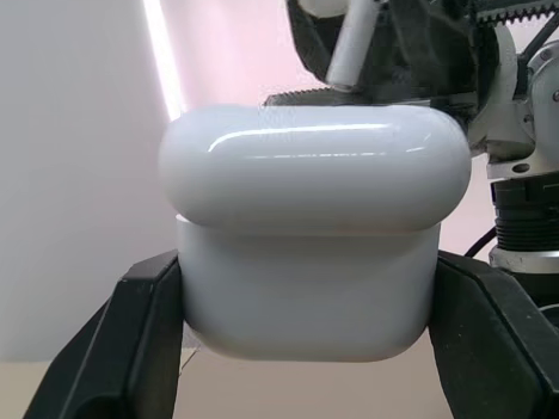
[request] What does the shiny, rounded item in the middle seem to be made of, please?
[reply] It seems to be made of smooth, glossy plastic, though it could be another polished material.
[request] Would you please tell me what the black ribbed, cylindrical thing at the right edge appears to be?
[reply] It appears to be part of a robot arm, perhaps a joint or a connector.
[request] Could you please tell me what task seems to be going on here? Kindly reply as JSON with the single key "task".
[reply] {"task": "holding a glossy white rounded object between two dark gripper fingers"}
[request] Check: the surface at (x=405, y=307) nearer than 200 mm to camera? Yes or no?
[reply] Yes.
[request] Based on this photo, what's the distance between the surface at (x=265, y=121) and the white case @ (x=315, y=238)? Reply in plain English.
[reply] My estimate is 22 mm.
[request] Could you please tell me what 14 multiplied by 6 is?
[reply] 14 multiplied by 6 is 84.
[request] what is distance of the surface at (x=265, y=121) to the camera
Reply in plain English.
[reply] Depth: 74 mm.
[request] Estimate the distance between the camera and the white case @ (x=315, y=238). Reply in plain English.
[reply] Approximately 82 mm.
